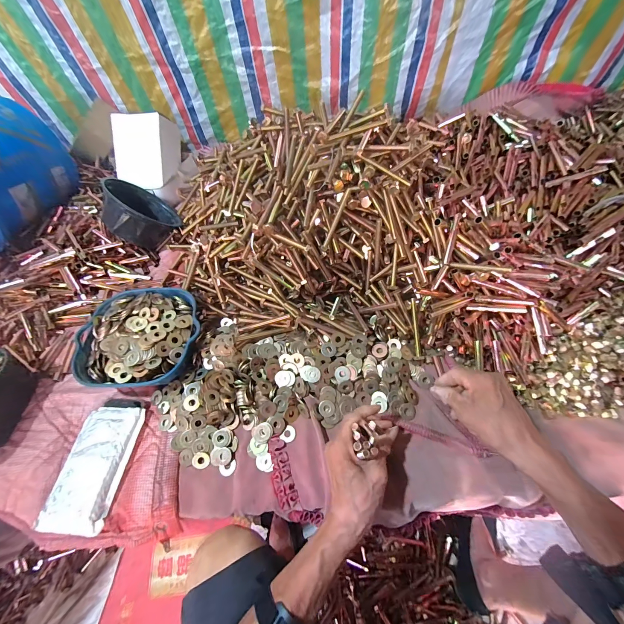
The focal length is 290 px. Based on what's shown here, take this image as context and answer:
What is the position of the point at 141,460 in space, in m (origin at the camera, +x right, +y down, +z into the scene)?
(-0.258, 0.224, 0.433)

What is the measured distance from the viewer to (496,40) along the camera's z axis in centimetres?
75.4

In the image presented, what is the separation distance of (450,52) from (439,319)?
769mm

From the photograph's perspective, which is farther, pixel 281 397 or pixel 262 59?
pixel 262 59

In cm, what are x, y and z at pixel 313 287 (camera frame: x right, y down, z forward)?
(0.3, -4.4, 52.1)

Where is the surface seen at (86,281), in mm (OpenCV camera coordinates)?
(-484, -65, 615)

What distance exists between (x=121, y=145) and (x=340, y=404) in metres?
0.807

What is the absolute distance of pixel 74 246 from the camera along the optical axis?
0.615 metres

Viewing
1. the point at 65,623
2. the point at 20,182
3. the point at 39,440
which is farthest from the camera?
the point at 65,623

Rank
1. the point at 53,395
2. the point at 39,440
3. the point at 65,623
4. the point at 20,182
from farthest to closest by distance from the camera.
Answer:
1. the point at 65,623
2. the point at 20,182
3. the point at 53,395
4. the point at 39,440

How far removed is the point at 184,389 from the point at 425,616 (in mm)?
730

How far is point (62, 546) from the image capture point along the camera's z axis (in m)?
0.396

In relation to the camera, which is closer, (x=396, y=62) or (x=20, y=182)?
(x=20, y=182)

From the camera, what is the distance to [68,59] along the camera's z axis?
2.433ft

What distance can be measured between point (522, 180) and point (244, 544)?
2.599 feet

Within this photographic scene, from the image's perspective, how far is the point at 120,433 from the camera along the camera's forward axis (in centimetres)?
44.4

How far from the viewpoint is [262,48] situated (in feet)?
2.453

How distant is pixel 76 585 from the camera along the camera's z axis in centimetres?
71.3

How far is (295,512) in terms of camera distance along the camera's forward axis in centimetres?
39.7

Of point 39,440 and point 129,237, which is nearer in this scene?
point 39,440

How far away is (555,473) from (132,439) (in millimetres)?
554

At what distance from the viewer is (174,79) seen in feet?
2.617

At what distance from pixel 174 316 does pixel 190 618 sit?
0.392 m
